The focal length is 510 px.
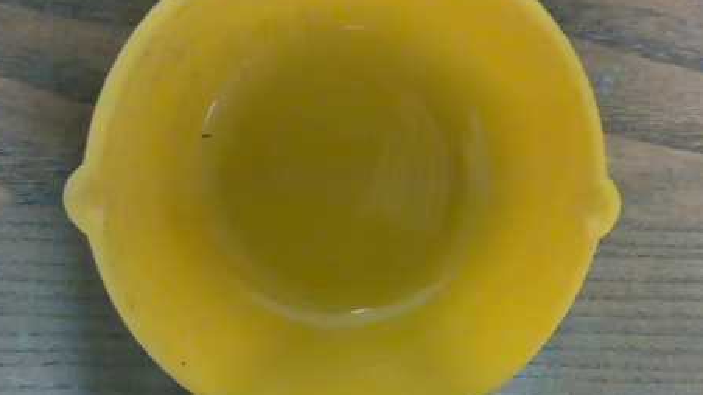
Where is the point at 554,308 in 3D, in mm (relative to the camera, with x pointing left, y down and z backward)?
(-28, 15, -69)

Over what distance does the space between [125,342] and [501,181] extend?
0.07 meters

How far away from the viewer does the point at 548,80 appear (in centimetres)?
7.0

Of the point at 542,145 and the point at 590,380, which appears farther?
the point at 590,380

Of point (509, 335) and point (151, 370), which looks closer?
point (509, 335)

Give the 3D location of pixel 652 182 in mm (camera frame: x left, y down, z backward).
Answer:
(-59, -3, -99)

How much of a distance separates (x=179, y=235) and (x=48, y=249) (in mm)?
28

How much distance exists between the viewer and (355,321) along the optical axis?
88 mm

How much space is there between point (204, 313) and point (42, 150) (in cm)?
4.1

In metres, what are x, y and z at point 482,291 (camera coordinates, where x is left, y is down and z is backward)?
(-0.021, 0.015, -0.080)

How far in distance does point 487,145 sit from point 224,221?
46 mm

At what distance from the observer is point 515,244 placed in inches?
3.09

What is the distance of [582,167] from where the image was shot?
0.07m

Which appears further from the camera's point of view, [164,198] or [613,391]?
[613,391]

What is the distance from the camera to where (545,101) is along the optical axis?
72 millimetres

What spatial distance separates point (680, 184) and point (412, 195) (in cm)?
5.6

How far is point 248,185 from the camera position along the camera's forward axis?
8.6 centimetres

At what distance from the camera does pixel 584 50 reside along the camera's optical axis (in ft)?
0.31

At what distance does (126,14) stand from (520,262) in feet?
0.25

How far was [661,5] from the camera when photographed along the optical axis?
9.4 centimetres

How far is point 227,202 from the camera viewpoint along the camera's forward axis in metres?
0.09
